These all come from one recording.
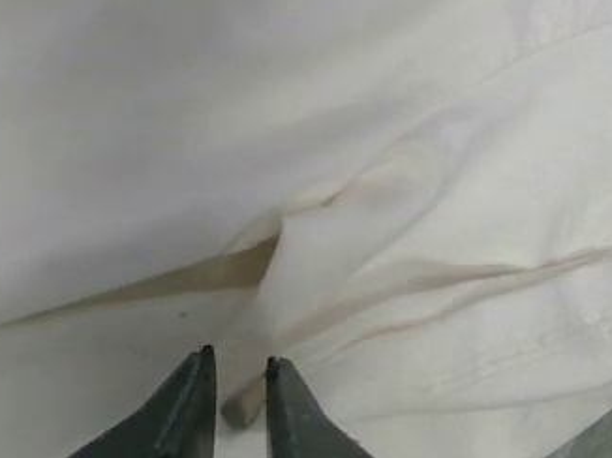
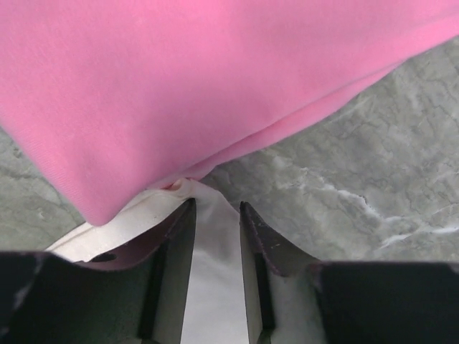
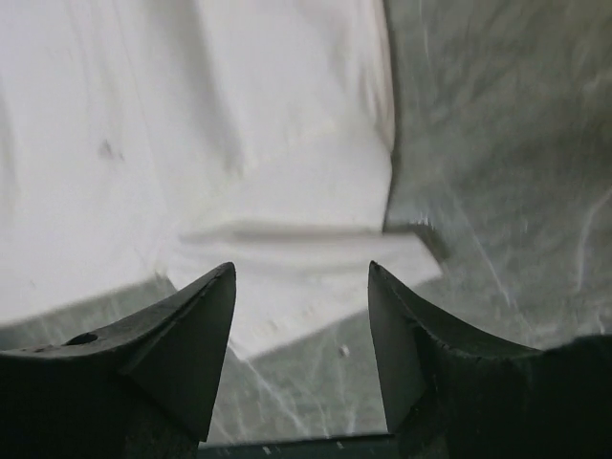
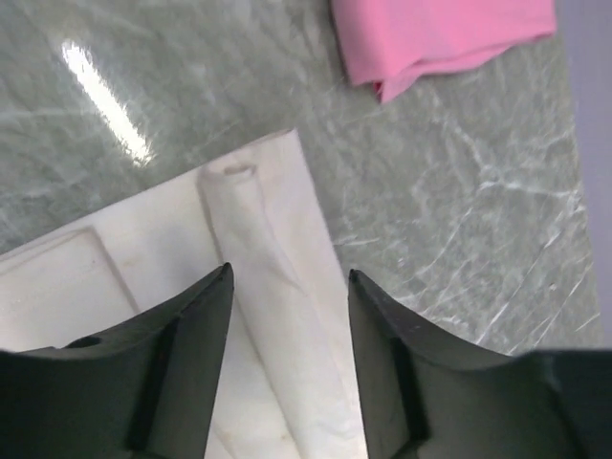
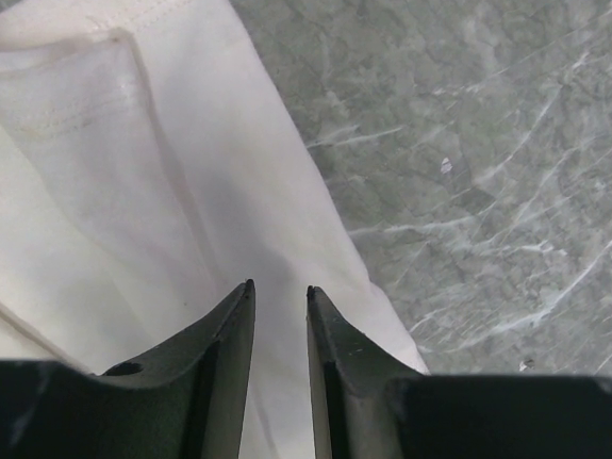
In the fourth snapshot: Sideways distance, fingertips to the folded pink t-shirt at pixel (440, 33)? right: 3.6 inches
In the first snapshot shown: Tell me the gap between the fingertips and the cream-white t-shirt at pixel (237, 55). ~2.7 inches
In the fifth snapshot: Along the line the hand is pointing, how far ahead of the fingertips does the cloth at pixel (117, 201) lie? ~1.0 inches
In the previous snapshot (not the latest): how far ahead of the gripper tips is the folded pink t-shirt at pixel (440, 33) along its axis ~6.7 inches
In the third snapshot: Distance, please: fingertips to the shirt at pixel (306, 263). ~4.3 inches
